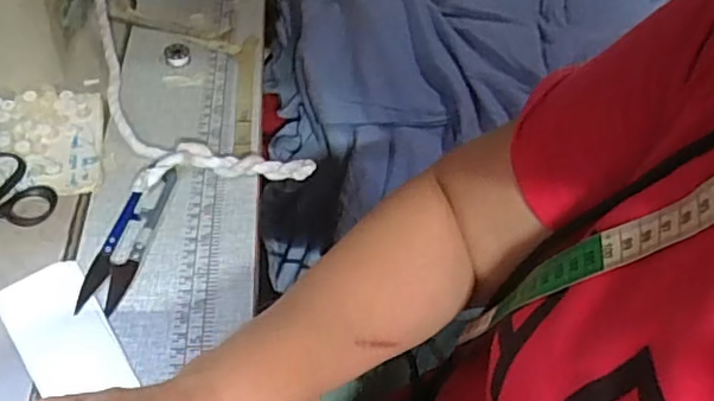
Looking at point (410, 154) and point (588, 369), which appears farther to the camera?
point (410, 154)

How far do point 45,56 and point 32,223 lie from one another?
0.15 m

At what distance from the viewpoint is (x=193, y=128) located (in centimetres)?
51.3

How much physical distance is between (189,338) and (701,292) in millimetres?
277

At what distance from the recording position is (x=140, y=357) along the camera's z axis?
387mm

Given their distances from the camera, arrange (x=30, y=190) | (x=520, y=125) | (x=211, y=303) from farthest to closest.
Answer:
(x=30, y=190) > (x=211, y=303) > (x=520, y=125)

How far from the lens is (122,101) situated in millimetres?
511

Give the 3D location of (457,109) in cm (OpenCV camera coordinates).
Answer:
(9.2, -8.3, 61.8)

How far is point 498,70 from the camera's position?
61.8 centimetres

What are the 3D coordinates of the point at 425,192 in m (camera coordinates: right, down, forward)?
(0.040, -0.005, 0.399)

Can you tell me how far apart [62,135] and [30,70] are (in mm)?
63

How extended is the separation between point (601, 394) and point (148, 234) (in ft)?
0.95

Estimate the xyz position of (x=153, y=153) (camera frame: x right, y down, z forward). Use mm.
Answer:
(-147, -34, 485)

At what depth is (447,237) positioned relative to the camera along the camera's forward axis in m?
0.38

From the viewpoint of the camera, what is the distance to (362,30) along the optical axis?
63.8 centimetres

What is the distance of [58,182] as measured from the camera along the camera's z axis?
46.3cm

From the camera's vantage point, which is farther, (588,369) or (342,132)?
(342,132)

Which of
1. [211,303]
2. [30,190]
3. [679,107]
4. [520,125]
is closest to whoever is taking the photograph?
[679,107]

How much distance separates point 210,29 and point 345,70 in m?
0.13

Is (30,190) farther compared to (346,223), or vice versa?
(346,223)

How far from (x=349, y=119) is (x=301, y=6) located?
0.15 meters

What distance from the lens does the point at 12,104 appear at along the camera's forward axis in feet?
1.65

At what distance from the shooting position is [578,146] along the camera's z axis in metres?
0.32
